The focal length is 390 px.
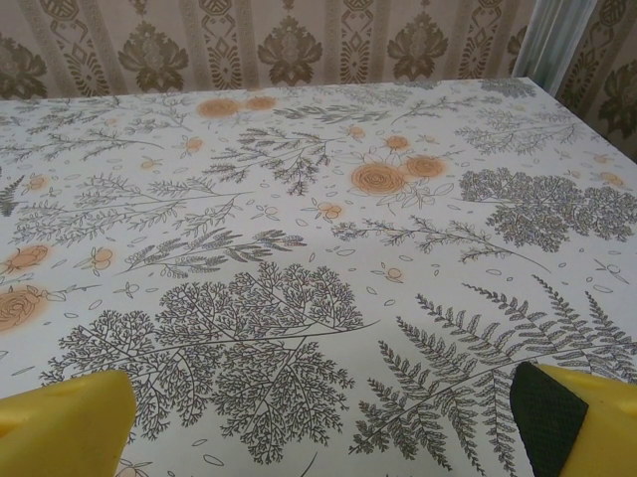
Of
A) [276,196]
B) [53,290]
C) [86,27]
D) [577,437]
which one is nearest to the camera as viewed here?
[577,437]

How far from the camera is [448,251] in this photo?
24.0 centimetres

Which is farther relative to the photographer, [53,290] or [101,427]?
[53,290]

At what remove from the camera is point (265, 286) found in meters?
0.22

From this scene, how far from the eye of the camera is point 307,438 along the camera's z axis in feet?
0.53

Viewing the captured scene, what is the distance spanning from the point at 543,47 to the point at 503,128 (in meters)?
0.15

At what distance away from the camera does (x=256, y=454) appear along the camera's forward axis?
0.16 metres

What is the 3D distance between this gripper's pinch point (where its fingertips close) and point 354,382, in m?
0.09

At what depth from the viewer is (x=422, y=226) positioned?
0.841 ft

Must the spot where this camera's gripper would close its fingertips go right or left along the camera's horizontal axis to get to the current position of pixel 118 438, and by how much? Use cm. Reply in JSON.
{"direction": "left", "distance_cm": 4.7}

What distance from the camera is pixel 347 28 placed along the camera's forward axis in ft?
1.32

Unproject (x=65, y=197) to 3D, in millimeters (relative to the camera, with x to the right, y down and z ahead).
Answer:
(-182, -29, 274)

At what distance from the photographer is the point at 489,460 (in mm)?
156

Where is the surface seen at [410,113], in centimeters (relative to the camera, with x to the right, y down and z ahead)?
(8.5, -11.8, 36.8)

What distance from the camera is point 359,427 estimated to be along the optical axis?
0.541ft

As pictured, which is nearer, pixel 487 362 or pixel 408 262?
pixel 487 362

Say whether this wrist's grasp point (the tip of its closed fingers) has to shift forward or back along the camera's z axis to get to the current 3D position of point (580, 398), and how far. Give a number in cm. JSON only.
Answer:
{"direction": "back", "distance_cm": 2.1}

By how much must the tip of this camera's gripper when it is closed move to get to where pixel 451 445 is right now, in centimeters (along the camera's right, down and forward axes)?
(5.3, 5.1, 6.7)

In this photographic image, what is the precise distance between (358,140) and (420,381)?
8.47 inches

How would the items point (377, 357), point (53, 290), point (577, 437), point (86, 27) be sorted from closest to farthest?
1. point (577, 437)
2. point (377, 357)
3. point (53, 290)
4. point (86, 27)

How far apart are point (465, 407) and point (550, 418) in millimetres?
100

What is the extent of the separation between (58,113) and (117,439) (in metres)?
0.38

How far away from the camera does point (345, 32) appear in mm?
405

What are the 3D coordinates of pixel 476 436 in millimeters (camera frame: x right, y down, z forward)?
(65, 84, 163)

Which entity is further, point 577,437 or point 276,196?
point 276,196

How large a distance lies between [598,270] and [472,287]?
81 millimetres

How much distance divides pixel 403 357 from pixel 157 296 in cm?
13.5
